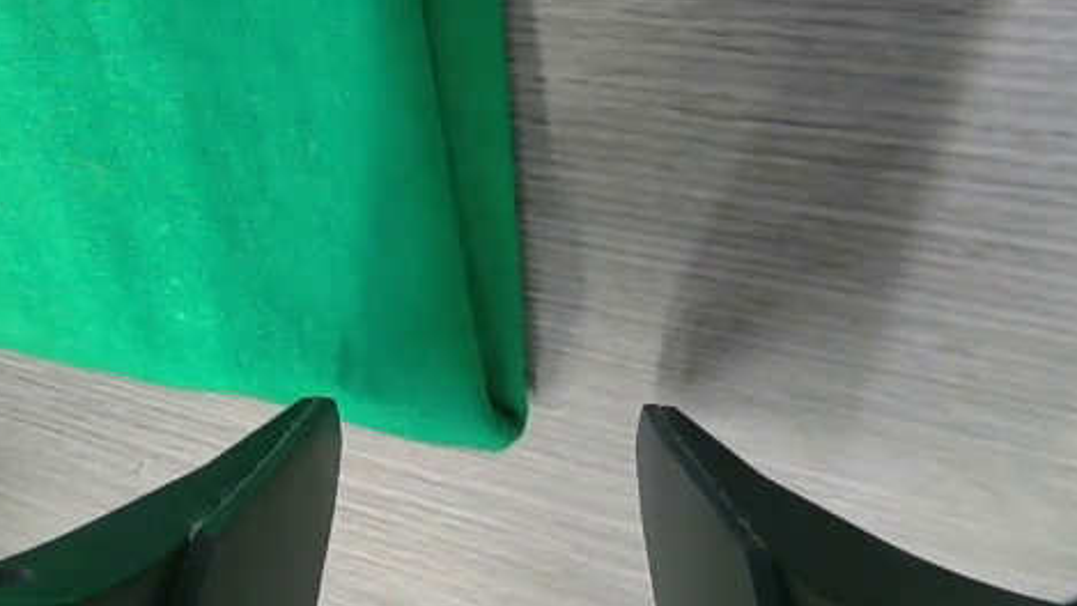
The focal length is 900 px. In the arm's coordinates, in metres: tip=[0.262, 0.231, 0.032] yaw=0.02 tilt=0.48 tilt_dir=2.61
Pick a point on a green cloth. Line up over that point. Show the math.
Green cloth: at (136, 58)
Going straight down, the gripper lands at: (504, 387)
Error right in the picture ≈ -0.060 m
Error up in the picture ≈ 0.051 m
Picture right, in the arm's axes = (cos(yaw), sin(yaw)) = (cos(0.02), sin(0.02)) = (1.000, 0.020)
Picture up, in the arm's axes = (-sin(yaw), cos(yaw)) = (-0.020, 1.000)
Move = error right · picture right + error up · picture up = -0.060 · (1.000, 0.020) + 0.051 · (-0.020, 1.000) = (-0.061, 0.050) m
New position = tip + move = (0.262, 0.231) + (-0.061, 0.050) = (0.201, 0.281) m
Distance to move = √((-0.061)² + 0.050²) = 0.079 m
Lined up before moving (within 0.02 m)? 0.079 ≥ 0.02, so no
